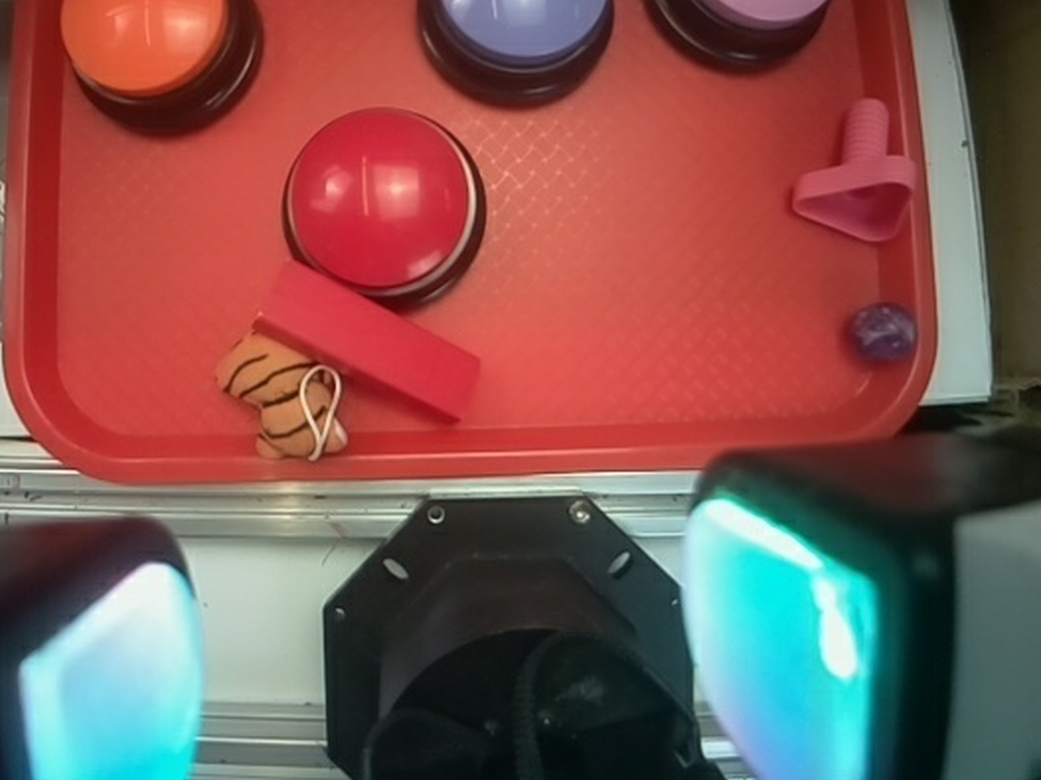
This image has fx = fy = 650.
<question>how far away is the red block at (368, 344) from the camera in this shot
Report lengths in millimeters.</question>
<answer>Around 261 millimeters.</answer>
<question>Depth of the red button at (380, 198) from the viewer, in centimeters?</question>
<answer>Looks like 25.7 centimeters.</answer>
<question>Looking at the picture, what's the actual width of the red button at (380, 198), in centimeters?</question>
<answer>8.1 centimeters wide.</answer>
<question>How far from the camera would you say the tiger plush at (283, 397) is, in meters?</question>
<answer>That's 0.259 meters.</answer>
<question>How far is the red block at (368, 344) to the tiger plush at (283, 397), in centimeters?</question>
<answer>Roughly 4.0 centimeters in a straight line.</answer>
